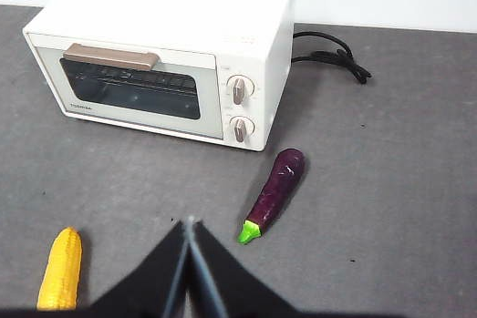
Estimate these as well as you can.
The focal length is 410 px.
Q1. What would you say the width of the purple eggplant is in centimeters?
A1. About 3.5cm.

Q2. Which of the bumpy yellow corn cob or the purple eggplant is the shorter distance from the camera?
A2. The bumpy yellow corn cob.

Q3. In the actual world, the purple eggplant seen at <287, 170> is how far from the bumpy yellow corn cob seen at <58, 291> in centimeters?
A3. About 33.9cm.

